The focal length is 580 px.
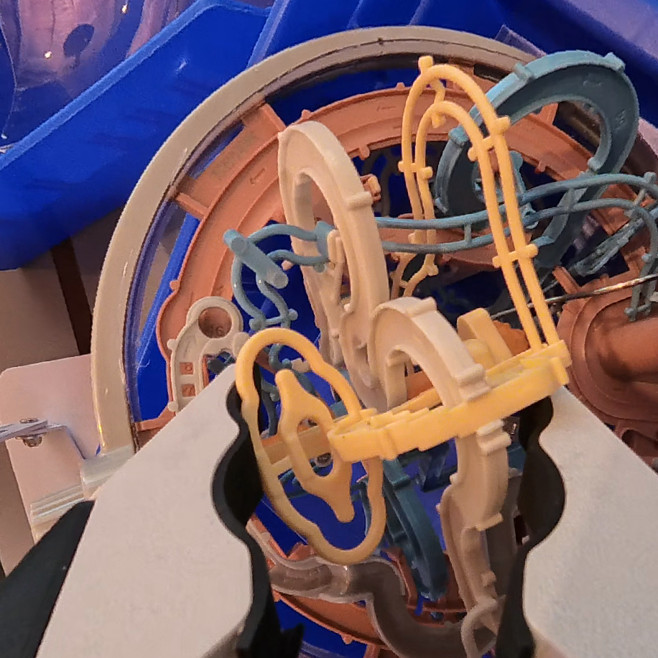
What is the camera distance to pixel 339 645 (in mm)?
160

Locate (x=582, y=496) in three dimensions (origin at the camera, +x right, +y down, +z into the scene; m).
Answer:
(0.040, 0.027, 0.084)

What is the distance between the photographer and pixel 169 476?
0.10 m

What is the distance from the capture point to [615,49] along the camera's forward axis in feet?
0.61

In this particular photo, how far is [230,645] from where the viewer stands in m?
0.07

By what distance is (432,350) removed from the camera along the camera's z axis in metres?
0.10

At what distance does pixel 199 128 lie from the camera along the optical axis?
17.6cm

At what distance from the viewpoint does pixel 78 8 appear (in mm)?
310

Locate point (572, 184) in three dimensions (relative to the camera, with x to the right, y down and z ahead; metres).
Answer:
(0.067, -0.037, 0.160)

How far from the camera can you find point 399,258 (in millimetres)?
180

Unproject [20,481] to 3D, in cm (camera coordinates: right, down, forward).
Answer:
(-22.2, 11.9, 44.0)

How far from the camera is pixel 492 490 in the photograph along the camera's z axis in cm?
9.8
